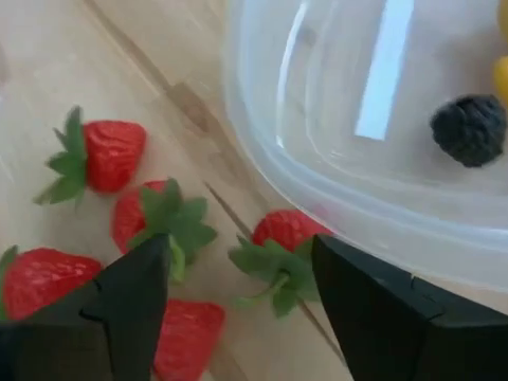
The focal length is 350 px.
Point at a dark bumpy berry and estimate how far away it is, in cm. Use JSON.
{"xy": [470, 129], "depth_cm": 12.3}
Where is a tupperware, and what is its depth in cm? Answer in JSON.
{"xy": [345, 201], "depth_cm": 14.1}
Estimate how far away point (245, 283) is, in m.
0.141
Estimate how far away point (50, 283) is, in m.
0.127
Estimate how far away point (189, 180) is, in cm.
15.6
